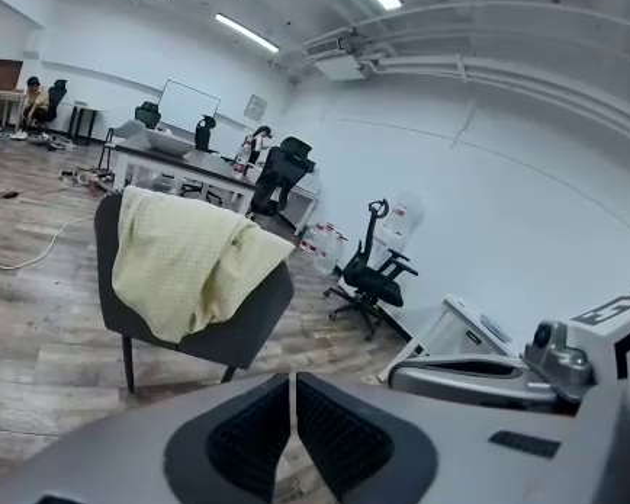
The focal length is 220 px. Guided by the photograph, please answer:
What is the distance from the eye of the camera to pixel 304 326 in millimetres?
1539

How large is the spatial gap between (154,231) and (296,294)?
1.722m

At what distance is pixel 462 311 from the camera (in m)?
1.122

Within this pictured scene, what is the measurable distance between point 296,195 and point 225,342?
3.701 m

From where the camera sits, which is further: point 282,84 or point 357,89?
point 282,84

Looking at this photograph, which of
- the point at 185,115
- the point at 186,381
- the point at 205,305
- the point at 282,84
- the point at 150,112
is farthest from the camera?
the point at 282,84

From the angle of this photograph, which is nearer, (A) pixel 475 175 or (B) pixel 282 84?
(A) pixel 475 175

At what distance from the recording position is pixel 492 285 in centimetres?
169.4

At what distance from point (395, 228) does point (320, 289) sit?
1.036m

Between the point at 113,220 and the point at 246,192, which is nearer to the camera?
the point at 113,220

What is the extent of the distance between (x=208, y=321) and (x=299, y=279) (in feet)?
6.279

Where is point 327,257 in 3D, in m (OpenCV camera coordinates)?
(0.152, 0.070, 2.686)

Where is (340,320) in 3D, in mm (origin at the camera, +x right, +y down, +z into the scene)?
(230, 598, 1875)

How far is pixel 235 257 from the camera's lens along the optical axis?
0.273 metres

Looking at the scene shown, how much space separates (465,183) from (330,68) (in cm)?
297.4

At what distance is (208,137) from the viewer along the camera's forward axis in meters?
2.520

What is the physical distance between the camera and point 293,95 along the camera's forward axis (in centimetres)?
484.9

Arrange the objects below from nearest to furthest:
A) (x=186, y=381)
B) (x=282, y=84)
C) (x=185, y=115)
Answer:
(x=186, y=381) < (x=185, y=115) < (x=282, y=84)

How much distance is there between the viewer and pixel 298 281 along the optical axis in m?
2.161

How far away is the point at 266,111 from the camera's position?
15.823 feet

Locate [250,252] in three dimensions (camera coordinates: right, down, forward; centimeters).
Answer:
(-8.6, -0.1, 28.4)

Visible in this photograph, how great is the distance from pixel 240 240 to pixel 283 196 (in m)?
2.178

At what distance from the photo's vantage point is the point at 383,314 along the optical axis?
236.1 centimetres
